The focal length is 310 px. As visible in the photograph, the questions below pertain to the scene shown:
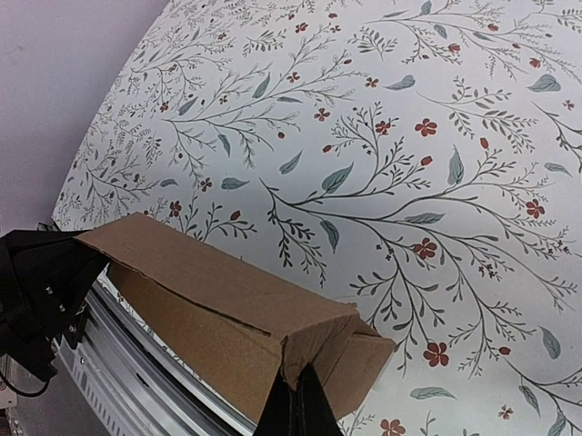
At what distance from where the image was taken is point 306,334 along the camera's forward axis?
0.095m

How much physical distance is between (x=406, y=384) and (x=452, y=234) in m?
0.109

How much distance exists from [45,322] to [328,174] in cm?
23.5

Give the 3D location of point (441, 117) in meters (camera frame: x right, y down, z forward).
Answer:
(0.119, -0.078, 0.219)

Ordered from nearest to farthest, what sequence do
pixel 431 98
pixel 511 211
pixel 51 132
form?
pixel 511 211 < pixel 431 98 < pixel 51 132

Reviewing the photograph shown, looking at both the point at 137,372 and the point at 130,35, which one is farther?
the point at 130,35

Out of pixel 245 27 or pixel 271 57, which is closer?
pixel 271 57

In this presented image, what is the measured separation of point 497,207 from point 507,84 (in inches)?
4.35

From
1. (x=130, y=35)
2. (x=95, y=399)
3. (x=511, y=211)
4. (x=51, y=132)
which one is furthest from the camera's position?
(x=130, y=35)

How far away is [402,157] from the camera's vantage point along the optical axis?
226mm

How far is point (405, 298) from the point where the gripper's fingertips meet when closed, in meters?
0.130

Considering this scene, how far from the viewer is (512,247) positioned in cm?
17.4

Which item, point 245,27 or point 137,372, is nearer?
point 137,372

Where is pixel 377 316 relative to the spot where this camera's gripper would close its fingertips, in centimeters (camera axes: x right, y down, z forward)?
(5.8, 1.7, 11.0)

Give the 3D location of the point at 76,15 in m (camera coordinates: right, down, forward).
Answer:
(-0.411, -0.382, 0.405)

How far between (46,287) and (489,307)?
0.930 feet

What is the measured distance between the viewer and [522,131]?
188mm

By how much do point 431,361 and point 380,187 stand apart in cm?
13.2

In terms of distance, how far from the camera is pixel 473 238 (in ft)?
0.619

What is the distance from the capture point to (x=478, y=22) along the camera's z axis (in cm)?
22.3

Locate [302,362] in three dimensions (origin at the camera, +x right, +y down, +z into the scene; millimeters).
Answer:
(3, 45, 89)

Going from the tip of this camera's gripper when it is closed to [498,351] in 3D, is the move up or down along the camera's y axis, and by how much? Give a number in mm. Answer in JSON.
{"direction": "down", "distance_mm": 37}

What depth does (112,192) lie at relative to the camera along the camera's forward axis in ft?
1.257

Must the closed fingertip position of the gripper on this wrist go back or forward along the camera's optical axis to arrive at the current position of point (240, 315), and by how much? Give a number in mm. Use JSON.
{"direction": "forward", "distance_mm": 18}

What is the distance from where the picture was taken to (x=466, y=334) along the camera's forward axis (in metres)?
0.174

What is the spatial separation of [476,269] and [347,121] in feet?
0.517

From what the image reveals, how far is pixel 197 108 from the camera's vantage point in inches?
13.59
